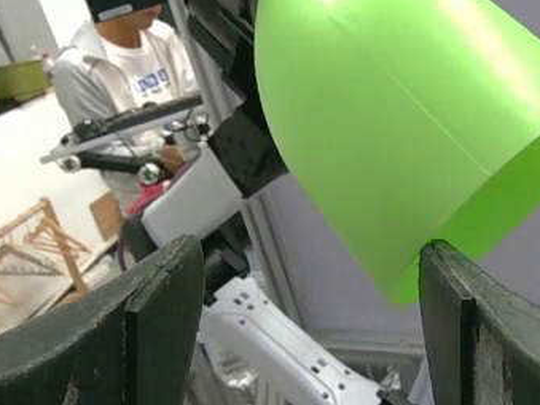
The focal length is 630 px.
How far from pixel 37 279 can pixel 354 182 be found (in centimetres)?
303.2

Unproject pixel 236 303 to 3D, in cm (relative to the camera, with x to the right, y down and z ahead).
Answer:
(-3.2, 10.0, 63.3)

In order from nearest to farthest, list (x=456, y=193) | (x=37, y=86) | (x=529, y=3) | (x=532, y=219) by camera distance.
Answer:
1. (x=456, y=193)
2. (x=529, y=3)
3. (x=532, y=219)
4. (x=37, y=86)

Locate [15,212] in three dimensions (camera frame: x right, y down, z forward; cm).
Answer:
(-116.6, 4.4, 301.5)

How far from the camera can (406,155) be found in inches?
5.57

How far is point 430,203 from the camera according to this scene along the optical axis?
138 millimetres

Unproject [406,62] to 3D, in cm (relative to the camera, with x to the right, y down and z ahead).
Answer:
(3.3, -3.3, 14.5)

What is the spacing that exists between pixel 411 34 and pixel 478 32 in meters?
0.017

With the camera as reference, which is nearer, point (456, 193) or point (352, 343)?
point (456, 193)

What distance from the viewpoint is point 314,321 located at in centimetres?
98.2

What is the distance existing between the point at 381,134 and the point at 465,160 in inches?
0.85

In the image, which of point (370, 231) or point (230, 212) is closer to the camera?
point (370, 231)

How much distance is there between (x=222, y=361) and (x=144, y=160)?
2.453ft

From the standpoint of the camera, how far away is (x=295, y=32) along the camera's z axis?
0.165 m

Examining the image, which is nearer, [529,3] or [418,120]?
[418,120]

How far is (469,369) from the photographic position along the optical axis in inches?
3.70

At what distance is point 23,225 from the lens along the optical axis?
291.1 centimetres

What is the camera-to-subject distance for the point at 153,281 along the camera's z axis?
11.4cm

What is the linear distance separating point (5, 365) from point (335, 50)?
10.7 cm

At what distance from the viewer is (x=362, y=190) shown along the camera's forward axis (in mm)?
151

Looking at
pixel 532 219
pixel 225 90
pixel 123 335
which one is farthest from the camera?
pixel 225 90

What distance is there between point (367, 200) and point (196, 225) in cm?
43.4

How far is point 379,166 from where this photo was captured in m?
0.146
